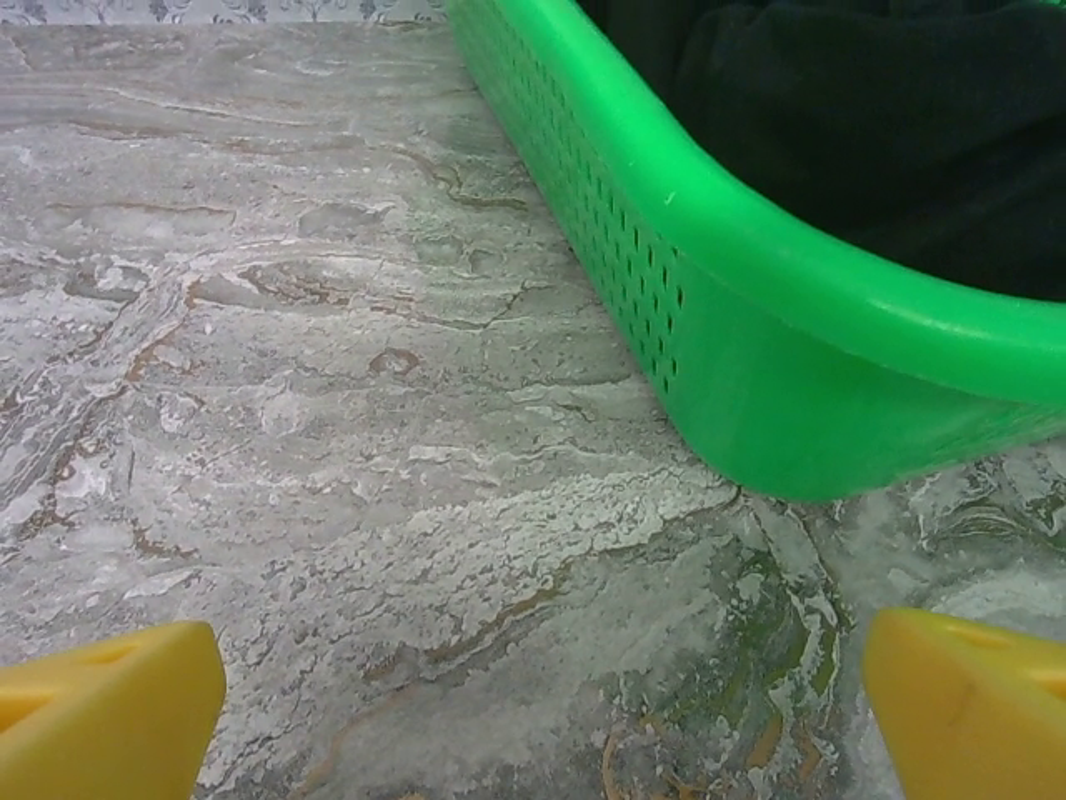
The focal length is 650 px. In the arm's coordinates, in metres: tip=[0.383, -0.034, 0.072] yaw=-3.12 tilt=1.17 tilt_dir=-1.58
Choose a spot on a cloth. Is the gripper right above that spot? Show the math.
Cloth: pixel (901, 124)
Spot straight below the gripper: (526, 750)
Gap right in the image ≈ 0.074 m
Gap up in the image ≈ 0.093 m
Image right, in the arm's axes = (cos(yaw), sin(yaw)) = (cos(-3.12), sin(-3.12)) = (-1.000, -0.022)
Image up, in the arm's axes = (-sin(yaw), cos(yaw)) = (0.022, -1.000)
Move = gap right × image right + gap up × image up = 0.074 × (-1.000, -0.022) + 0.093 × (0.022, -1.000) = (-0.072, -0.095) m
Target = tip + move = (0.383, -0.034) + (-0.072, -0.095) = (0.311, -0.129) m
Distance to move = √((-0.072)² + (-0.095)²) = 0.119 m
Lined up (within 0.02 m)? 0.119 ≥ 0.02, so no
